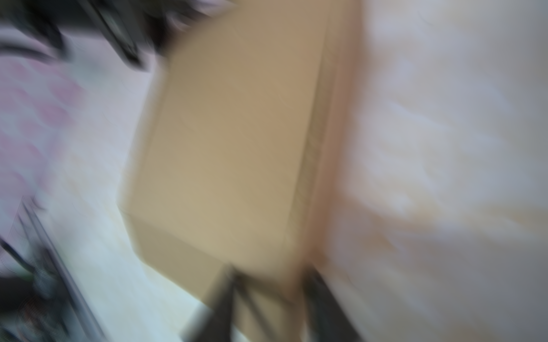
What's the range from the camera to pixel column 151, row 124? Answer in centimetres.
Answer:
14.9
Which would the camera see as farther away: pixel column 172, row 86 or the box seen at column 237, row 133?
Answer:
pixel column 172, row 86
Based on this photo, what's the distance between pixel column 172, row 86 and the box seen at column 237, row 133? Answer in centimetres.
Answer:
7.9
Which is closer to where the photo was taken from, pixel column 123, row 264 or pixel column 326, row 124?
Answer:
pixel column 326, row 124
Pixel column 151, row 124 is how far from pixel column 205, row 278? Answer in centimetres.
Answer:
11.3
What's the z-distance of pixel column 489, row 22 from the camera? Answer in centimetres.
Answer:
10.0
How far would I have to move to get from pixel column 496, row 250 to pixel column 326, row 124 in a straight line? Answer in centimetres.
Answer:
9.0
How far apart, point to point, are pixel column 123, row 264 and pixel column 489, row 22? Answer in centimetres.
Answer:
36.2
